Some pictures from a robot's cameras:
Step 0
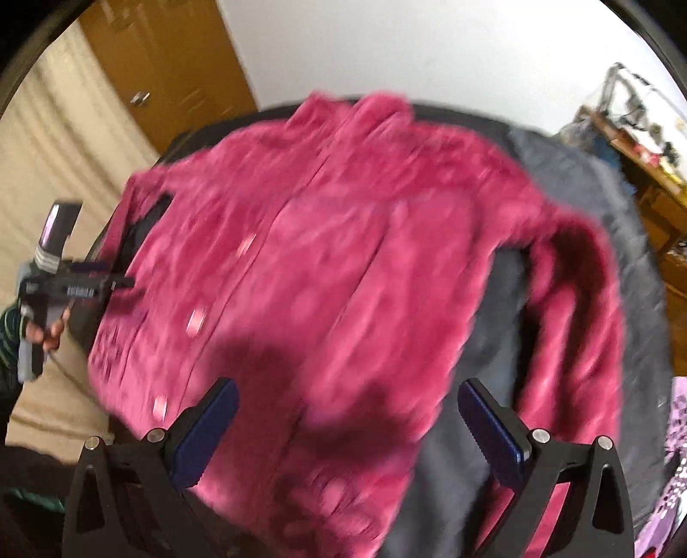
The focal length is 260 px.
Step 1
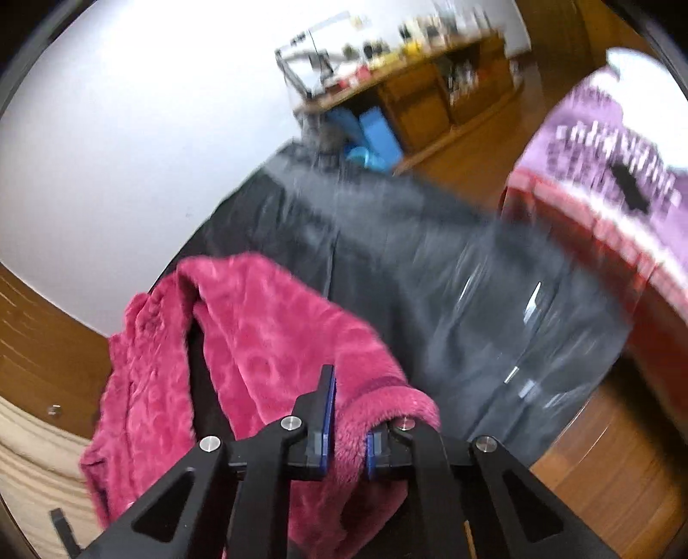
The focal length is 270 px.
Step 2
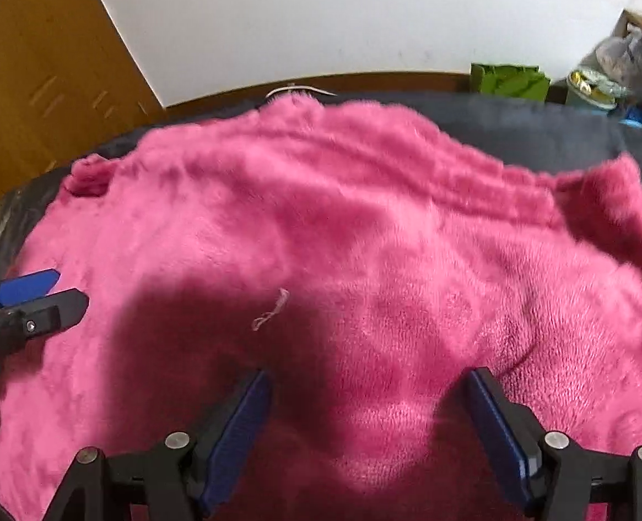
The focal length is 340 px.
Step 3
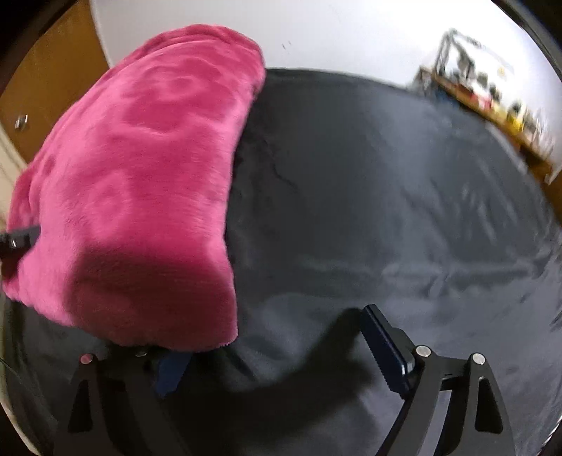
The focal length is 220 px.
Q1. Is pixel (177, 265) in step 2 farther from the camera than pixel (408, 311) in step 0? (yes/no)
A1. no

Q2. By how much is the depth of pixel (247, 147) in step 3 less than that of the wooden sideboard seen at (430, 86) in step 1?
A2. 89.6 cm

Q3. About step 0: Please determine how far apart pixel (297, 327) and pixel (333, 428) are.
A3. 9.7 cm

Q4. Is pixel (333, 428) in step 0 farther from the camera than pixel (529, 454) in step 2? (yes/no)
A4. yes

